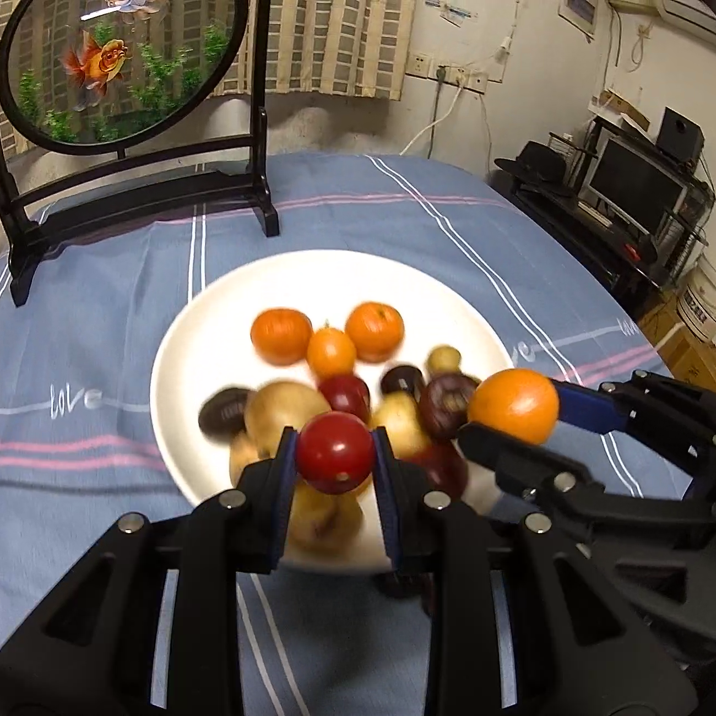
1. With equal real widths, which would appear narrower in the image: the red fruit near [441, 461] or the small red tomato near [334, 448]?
The red fruit
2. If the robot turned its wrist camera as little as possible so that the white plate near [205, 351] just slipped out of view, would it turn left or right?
Right
